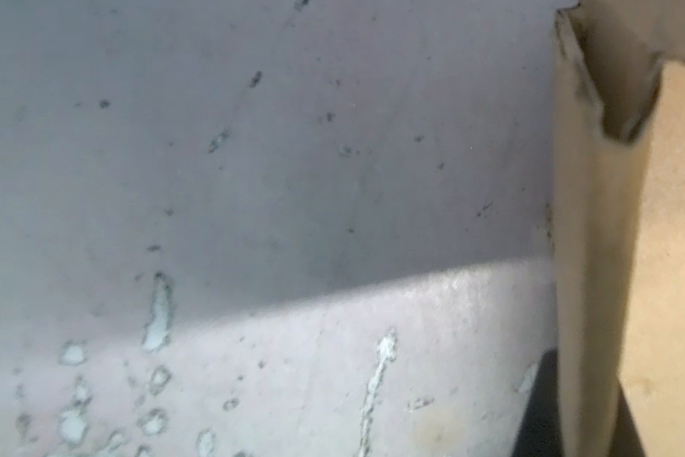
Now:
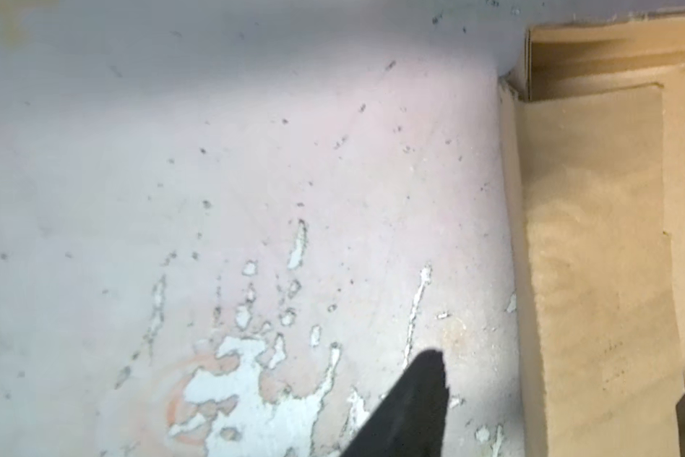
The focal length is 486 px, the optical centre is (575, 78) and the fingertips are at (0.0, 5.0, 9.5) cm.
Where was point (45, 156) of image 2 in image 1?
out of view
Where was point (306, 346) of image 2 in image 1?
out of view
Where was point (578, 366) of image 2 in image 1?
out of view
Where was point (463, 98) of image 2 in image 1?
[446, 63]
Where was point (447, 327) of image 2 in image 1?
[425, 419]
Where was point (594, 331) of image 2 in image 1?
out of view
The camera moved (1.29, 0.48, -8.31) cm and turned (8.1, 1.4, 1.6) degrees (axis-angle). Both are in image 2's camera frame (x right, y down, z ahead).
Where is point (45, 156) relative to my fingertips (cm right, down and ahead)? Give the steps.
Match in image 1: out of view, so can't triangulate
Depth ~ 14.8 cm
Right of the camera ~ -16.2 cm
Down from the camera ~ 2.2 cm
Offset = (right, down, depth) - fingertips = (-16.2, 2.2, 14.8) - (0.0, 5.0, 9.5) = (-16.2, -2.8, 5.3) cm
Between the fingers? no
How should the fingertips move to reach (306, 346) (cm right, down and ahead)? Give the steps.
Match in image 1: out of view, so can't triangulate
Depth ~ 17.5 cm
Right of the camera ~ -9.7 cm
Down from the camera ~ 9.0 cm
Offset = (right, down, depth) - fingertips = (-9.7, 9.0, 17.5) - (0.0, 5.0, 9.5) = (-9.7, 4.0, 8.0) cm
Between the fingers? no
